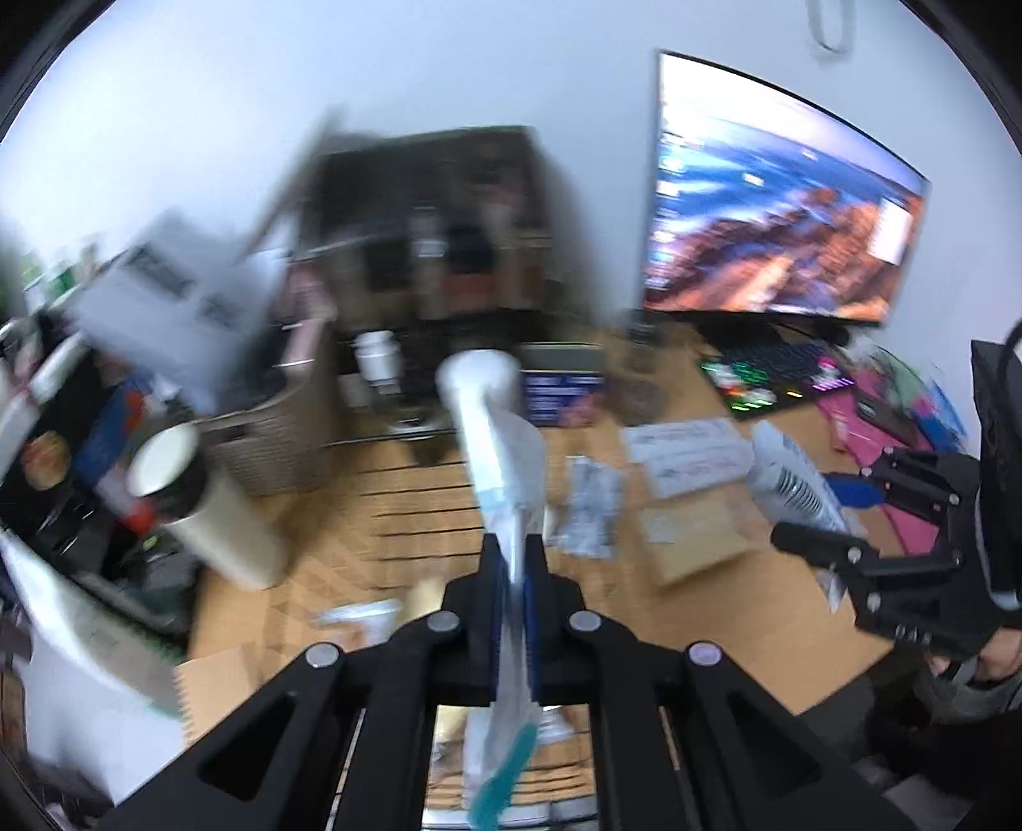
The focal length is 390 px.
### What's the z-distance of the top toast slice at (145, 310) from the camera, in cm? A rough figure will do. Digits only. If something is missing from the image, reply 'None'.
None

### Please tell me the depth of the wooden desk at (734, 613) as seen from the camera. Report lengths in cm. A rough figure will do. Digits only. If something is missing from the image, reply 'None'.
28

### Locate a small silver packet and estimate the distance from the camera (cm). If something is missing from the image, reply 'None'.
(589, 512), 34 centimeters

